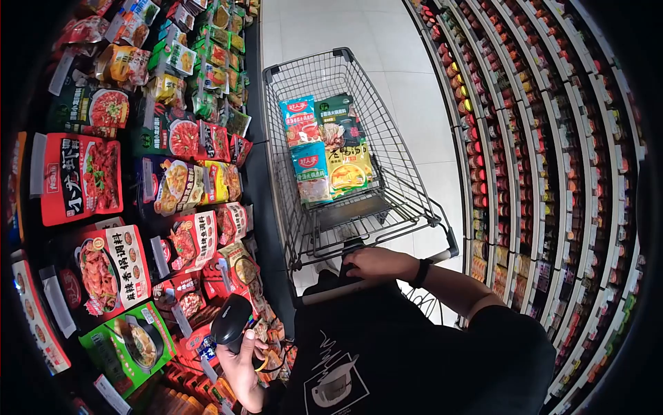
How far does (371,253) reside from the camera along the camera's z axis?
1.656ft

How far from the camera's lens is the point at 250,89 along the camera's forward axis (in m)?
1.254

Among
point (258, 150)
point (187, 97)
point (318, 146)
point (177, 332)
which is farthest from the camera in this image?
point (258, 150)

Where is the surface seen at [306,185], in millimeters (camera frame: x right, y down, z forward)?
(-110, -103, 962)

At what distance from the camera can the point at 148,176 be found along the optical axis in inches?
14.57

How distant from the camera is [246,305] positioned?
0.320m

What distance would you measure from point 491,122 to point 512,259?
36.43 inches

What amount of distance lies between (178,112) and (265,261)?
114.3cm

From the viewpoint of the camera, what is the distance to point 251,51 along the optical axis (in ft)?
4.082

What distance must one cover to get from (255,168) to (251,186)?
0.427 ft

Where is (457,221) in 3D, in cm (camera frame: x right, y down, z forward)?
(107.2, 11.1, 156.2)

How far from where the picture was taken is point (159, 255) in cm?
37.8

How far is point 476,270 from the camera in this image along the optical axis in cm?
133.7

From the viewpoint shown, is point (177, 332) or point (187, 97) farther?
point (187, 97)

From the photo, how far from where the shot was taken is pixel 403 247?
148.3cm

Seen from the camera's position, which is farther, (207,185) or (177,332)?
(207,185)

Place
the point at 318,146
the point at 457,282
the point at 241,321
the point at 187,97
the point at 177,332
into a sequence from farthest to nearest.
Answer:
the point at 318,146 > the point at 187,97 > the point at 177,332 > the point at 457,282 > the point at 241,321

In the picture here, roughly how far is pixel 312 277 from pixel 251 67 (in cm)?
165.1

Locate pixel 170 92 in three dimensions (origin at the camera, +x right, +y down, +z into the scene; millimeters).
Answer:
(-541, -390, 478)

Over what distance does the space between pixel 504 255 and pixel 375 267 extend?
127.0cm

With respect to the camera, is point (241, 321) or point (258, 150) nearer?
point (241, 321)

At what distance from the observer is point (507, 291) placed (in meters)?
0.967

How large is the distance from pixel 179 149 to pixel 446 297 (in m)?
0.862
